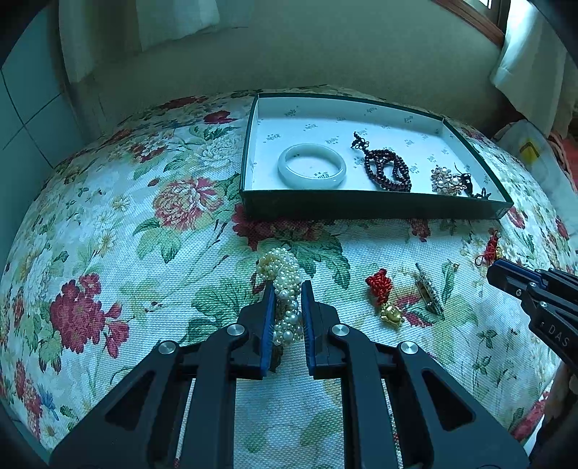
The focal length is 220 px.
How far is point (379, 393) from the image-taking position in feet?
0.150

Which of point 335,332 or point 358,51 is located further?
point 358,51

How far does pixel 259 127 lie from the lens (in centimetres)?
27.2

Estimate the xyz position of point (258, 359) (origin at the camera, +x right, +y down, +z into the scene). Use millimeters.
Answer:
(-10, 42, 64)

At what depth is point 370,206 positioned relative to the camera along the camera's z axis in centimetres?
17.2

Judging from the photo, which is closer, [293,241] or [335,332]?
[335,332]

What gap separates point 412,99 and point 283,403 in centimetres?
71.0

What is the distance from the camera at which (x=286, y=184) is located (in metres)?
0.206

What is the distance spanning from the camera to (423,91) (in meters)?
0.461

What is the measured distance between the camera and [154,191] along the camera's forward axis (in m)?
0.199

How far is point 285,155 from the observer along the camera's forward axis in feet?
0.718

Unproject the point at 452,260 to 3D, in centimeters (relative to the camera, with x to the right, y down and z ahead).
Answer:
(15.2, 2.5, 16.5)

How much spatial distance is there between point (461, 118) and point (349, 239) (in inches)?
29.43

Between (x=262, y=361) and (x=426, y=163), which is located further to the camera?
(x=426, y=163)

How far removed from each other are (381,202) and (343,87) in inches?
15.45

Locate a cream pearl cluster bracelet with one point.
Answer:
[280,268]

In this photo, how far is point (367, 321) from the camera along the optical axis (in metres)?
0.136

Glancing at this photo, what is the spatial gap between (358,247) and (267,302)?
0.101 meters
